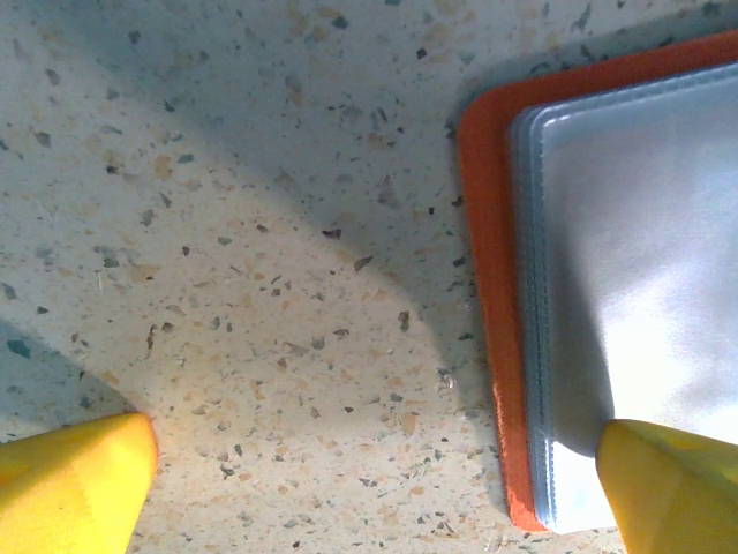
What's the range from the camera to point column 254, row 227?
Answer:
It's roughly 7.7 centimeters from the lens.
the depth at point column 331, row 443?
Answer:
It's 9.6 centimeters away.
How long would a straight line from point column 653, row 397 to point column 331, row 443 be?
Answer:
Best guess: 6.7 centimeters.
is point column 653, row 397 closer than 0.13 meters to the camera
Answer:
yes
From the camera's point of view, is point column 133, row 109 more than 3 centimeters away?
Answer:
yes
